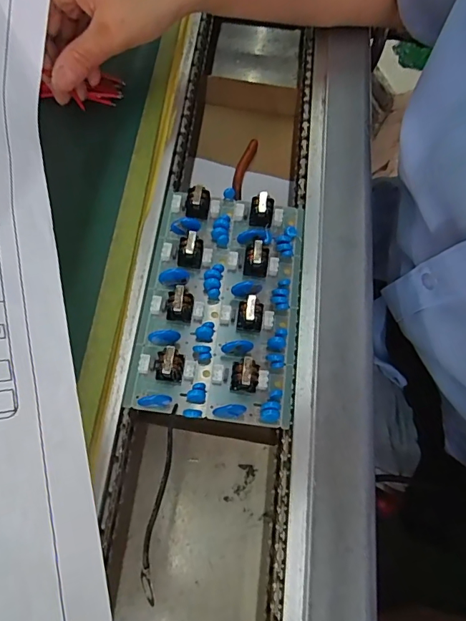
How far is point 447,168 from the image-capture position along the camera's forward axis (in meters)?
0.258

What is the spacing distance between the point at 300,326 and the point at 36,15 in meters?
0.212

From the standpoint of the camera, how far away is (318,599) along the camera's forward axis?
232 mm

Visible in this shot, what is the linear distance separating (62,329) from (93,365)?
9.1 centimetres

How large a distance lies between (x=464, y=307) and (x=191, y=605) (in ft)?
0.910

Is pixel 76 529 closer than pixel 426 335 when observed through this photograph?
Yes

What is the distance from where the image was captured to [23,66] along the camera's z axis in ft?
0.607

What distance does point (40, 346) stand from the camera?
168 mm

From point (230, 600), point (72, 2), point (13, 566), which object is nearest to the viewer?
point (13, 566)

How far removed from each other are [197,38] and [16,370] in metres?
0.351

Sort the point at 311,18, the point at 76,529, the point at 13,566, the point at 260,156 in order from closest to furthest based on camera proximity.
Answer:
the point at 13,566 → the point at 76,529 → the point at 311,18 → the point at 260,156

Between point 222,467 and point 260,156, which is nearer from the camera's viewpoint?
point 222,467

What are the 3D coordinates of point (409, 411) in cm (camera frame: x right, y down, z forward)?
(16.4, 9.4, 42.1)

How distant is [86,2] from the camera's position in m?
0.279

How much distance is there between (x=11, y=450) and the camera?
0.149m

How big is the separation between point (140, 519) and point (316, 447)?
16.7 cm

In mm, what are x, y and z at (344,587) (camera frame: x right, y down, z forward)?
(58, 143, 234)

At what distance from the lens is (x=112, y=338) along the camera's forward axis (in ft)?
0.889

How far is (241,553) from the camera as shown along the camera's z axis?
339mm

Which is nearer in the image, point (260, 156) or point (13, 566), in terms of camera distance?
point (13, 566)

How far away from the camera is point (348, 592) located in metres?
0.233

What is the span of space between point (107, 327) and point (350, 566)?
18.9 cm

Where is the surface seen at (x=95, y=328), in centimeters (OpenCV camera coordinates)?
(-8.4, 1.1, 27.3)
